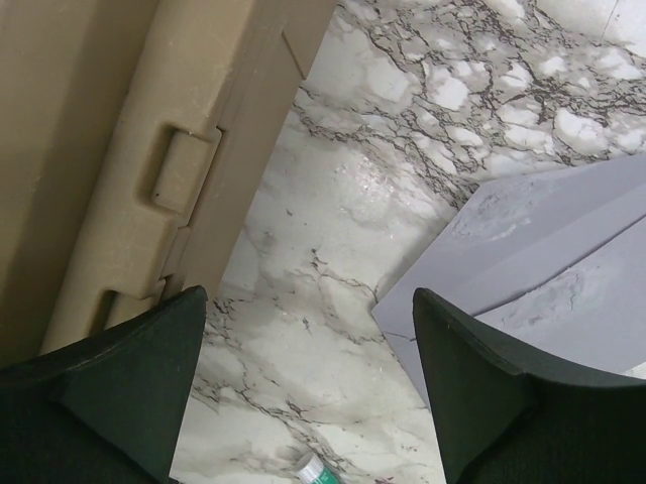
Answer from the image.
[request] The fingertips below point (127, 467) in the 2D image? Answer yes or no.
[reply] No
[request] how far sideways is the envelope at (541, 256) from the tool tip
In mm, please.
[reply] Right: 158 mm
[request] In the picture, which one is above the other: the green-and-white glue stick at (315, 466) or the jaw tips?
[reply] The jaw tips
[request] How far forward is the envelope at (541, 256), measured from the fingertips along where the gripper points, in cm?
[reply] About 9.1 cm
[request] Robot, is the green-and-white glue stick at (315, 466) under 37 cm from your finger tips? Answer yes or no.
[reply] Yes
